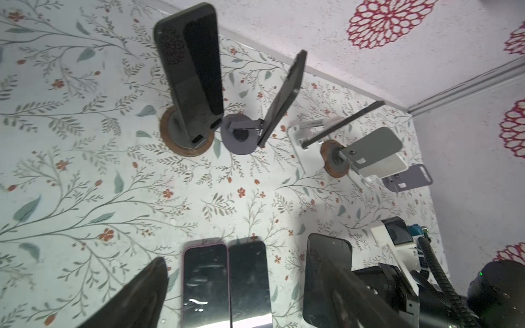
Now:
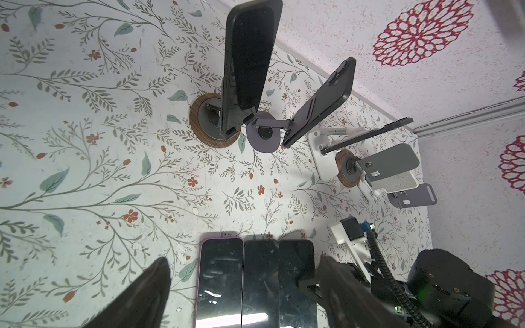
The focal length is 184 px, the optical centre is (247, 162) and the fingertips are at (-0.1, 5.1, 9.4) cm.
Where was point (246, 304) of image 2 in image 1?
[235, 309]
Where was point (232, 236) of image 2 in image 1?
[214, 243]
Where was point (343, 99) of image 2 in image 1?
[294, 93]
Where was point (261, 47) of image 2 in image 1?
[204, 53]
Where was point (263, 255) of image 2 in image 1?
[249, 258]
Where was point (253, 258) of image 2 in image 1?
[238, 262]
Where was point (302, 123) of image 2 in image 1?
[269, 121]
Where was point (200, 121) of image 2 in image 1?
[170, 133]
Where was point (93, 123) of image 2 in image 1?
[62, 150]
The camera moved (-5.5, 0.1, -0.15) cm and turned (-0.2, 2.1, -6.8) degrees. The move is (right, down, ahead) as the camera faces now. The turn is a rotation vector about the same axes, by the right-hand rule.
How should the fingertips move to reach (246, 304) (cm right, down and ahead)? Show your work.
Same point in image 1: (235, 309)
Lens distortion: small
Corrected for the turn = (235, 309) rotated by (0.2, -2.1, 6.8) degrees = (211, 306)
Disparity in x = 211 - 246 = -35 px
Pixels from centre = 211 - 247 = -36 px
Depth = (focal length * move right - pixels from centre * move ahead) / disparity = (184 * (-5.5) - (-36) * (-0.15)) / (-35) = (-1012 - 5.4) / (-35) = -1017.4 / (-35) = 29.1 cm
Right of the camera: about -0.1 cm
Down from the camera: about 21.1 cm
From the fingertips = (right, down, depth) - fingertips = (-0.1, 21.1, 29.1) - (-0.1, 5.1, 9.4) = (0.0, 16.0, 19.7) cm
Between the fingers? no
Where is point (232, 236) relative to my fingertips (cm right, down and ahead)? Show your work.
Same point in image 1: (214, 243)
Lens distortion: small
Corrected for the turn = (214, 243) rotated by (0.2, -2.1, 6.8) degrees = (198, 238)
Disparity in x = 198 - 232 = -34 px
Pixels from centre = 198 - 247 = -49 px
Depth = (focal length * move right - pixels from centre * move ahead) / disparity = (184 * (-5.5) - (-49) * (-0.15)) / (-34) = (-1012 - 7.35) / (-34) = -1019.35 / (-34) = 30.0 cm
Right of the camera: about -2.4 cm
Down from the camera: about 11.4 cm
From the fingertips = (right, down, depth) - fingertips = (-2.4, 11.4, 30.0) - (-0.1, 5.1, 9.4) = (-2.3, 6.3, 20.6) cm
Between the fingers? no
